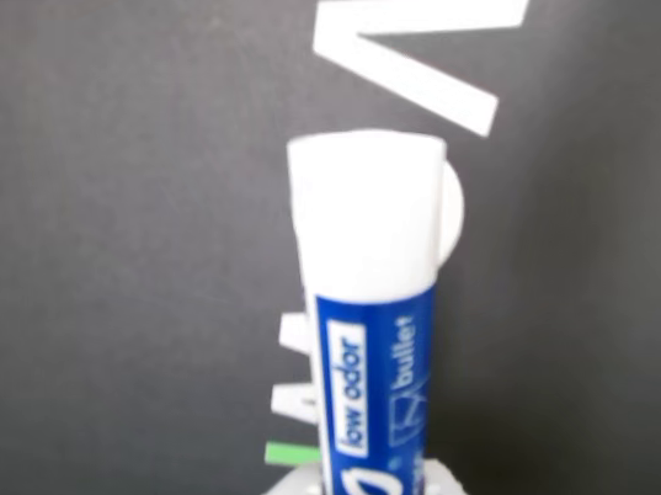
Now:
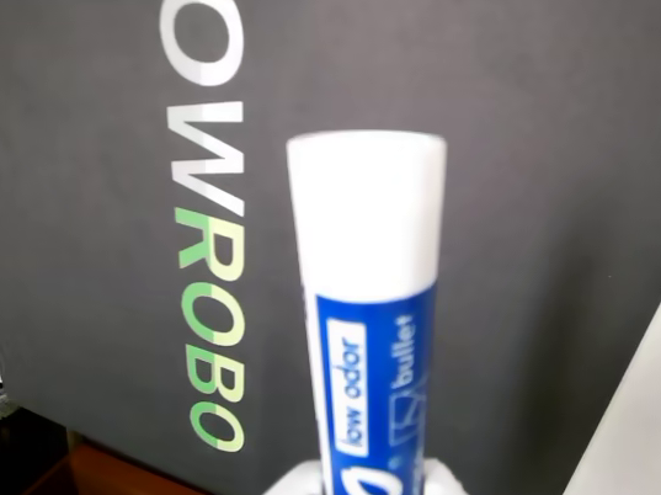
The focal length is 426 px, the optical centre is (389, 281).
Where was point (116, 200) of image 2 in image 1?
[137, 444]
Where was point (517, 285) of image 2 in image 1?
out of view
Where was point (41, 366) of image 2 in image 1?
out of view
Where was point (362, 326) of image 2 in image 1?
moved
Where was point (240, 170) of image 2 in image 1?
hidden
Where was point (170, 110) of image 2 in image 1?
[279, 319]
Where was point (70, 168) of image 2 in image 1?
[34, 402]
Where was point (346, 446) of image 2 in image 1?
on the gripper
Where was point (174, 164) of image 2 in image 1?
[271, 392]
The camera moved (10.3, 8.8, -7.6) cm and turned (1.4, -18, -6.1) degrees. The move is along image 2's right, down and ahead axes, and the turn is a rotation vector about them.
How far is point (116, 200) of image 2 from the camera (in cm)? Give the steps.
In image 1: (137, 444)
Lens distortion: small
With the camera's turn undone = (137, 444) rotated by (-1.4, 18, 6.1) degrees = (278, 417)
Disparity in y = 417 − 200 = 217 px
Pixels from centre = 417 − 281 = 136 px
Depth = (focal length × move down − pixels from centre × move ahead) / disparity = (426 × 8.8 − 136 × (-7.6)) / 217 = (3748.8 − (-1033.6)) / 217 = 4782.4 / 217 = 22.0 cm
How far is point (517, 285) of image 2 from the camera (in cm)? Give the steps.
In image 1: out of view, so can't triangulate
Depth ≈ 17.5 cm
